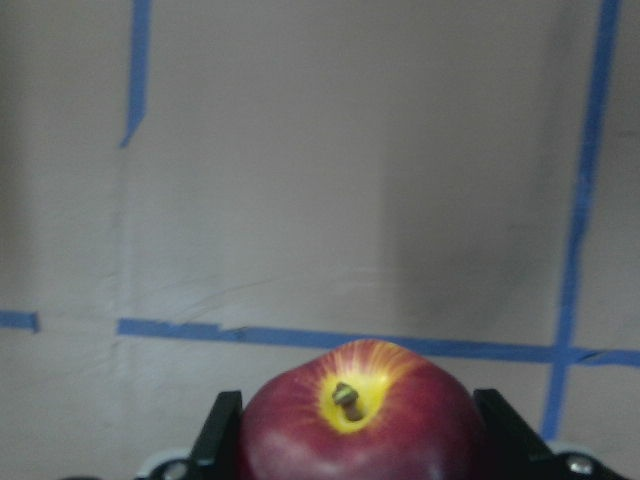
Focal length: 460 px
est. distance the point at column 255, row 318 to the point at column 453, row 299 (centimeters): 10.9
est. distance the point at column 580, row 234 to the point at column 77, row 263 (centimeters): 27.5
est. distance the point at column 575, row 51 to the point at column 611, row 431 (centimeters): 20.6
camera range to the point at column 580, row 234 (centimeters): 24.5
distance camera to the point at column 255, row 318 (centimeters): 25.8
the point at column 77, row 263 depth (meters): 0.260
